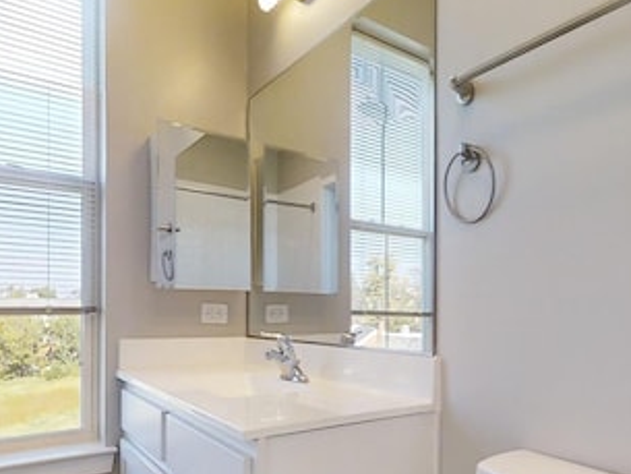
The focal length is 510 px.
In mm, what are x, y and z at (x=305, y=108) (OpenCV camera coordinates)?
(-28, -427, 1851)

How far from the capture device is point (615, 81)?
90 centimetres

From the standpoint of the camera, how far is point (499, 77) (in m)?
1.12

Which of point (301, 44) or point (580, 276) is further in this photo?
point (301, 44)

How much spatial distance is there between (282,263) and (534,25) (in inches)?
44.7

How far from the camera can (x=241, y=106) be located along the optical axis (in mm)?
2221

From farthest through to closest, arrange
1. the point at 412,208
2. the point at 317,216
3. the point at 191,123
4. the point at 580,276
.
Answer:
the point at 191,123, the point at 317,216, the point at 412,208, the point at 580,276

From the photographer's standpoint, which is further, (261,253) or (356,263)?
(261,253)

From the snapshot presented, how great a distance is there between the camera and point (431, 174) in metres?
1.26

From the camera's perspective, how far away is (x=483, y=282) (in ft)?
3.60

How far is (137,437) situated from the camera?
1569 mm

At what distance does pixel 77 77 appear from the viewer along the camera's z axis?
6.55 ft

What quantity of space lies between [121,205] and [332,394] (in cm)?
109

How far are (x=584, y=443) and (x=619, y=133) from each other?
0.56 meters

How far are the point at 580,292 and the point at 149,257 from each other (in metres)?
1.51

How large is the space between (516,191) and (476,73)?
0.26 m

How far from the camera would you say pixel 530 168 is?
1.03m

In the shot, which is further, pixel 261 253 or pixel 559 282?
pixel 261 253

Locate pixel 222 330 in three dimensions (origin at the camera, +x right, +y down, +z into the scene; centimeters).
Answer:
(-37, 39, 205)

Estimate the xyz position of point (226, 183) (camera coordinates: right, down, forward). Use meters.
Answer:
(-0.34, -0.19, 2.05)

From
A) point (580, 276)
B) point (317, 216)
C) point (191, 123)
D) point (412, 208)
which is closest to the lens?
point (580, 276)

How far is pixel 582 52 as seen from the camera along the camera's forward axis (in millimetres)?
961

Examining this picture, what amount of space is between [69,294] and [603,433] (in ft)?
5.68
